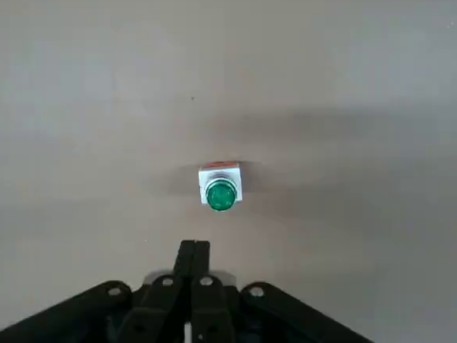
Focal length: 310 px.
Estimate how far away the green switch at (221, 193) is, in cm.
24.8
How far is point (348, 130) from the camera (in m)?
0.30
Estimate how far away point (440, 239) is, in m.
0.32
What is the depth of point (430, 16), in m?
0.28
